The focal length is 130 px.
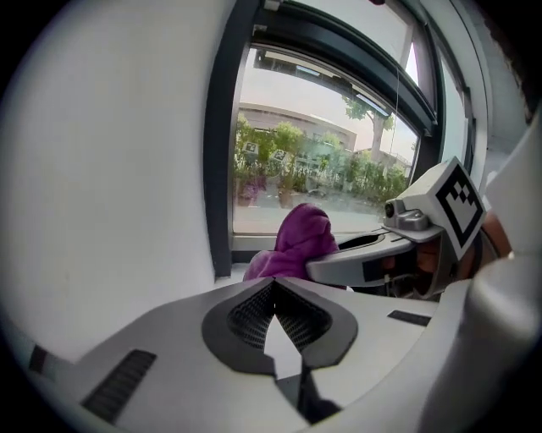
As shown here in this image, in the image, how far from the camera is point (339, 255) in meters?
0.106

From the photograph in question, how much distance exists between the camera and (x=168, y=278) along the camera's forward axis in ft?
0.355

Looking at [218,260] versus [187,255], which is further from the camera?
[218,260]

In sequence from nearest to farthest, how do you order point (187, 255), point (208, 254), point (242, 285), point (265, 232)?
point (242, 285) → point (187, 255) → point (208, 254) → point (265, 232)

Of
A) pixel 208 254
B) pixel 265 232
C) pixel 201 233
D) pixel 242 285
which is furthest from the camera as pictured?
pixel 265 232

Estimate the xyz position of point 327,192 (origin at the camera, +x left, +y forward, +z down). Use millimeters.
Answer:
(-203, 447, -86)

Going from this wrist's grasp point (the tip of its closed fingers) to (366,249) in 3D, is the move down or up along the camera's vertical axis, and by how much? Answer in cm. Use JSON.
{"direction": "up", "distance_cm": 2.3}

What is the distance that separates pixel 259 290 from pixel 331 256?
0.071 metres

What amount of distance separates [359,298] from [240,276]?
1.090 ft

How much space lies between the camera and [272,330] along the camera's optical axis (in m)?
0.222

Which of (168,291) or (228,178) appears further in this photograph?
(228,178)

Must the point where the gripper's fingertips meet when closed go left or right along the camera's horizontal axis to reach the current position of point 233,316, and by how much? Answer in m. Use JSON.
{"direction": "left", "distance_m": 0.029}

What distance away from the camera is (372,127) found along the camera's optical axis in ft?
1.231

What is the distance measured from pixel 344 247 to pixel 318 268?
6.7cm

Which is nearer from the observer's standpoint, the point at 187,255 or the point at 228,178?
the point at 187,255

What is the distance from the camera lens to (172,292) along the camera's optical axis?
112 mm

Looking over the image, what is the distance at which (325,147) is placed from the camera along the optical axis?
15.00 inches

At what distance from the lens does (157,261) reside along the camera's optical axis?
0.311 feet

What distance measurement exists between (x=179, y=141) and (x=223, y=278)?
0.328 metres

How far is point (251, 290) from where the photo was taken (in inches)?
3.17

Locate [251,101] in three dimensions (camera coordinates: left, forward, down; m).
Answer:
(0.059, 0.296, -0.334)

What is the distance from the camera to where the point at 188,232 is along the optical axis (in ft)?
0.543

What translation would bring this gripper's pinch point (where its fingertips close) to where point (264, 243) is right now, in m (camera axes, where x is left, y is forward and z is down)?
(0.031, 0.286, 0.036)

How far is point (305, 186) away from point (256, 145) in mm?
208

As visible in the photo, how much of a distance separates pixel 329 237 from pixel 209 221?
22.2 cm

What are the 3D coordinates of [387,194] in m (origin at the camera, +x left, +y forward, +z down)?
(-0.576, 0.509, -0.103)

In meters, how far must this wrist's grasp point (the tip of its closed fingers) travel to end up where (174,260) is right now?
0.124
